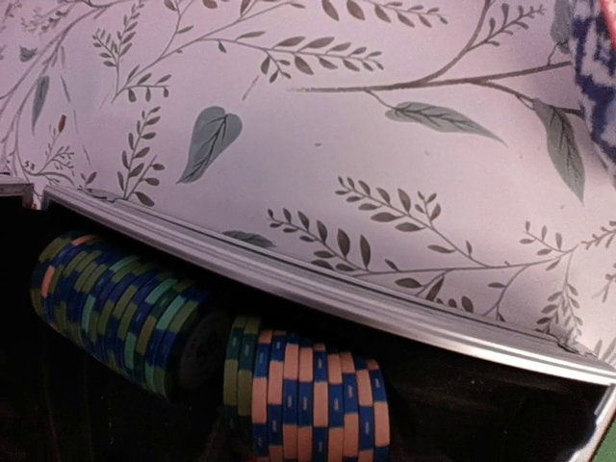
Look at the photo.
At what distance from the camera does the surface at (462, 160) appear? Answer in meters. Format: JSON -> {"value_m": 0.098}
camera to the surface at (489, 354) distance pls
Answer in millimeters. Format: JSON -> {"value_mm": 69}
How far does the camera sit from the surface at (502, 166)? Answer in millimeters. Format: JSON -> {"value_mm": 95}
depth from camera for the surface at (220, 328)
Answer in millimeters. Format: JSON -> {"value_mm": 91}
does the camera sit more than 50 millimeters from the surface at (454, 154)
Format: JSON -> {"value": true}
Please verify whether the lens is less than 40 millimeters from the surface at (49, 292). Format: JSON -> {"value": false}
